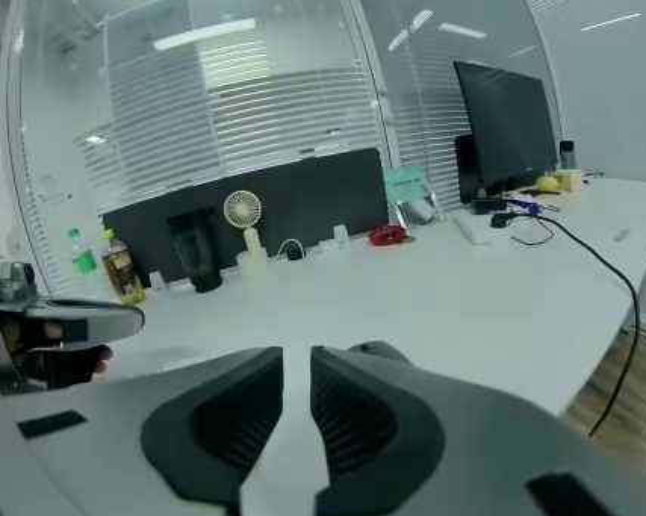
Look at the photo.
Of the surface at x=248, y=46 and the surface at x=100, y=326, the one nearer the lens is the surface at x=100, y=326.
The vector from the surface at x=100, y=326 to the surface at x=248, y=46 has a length of 76 cm.
The surface at x=203, y=282 and the surface at x=271, y=99 are 53 cm apart.
Of the surface at x=339, y=212 and the surface at x=144, y=362, the lower depth value goes to the surface at x=144, y=362.
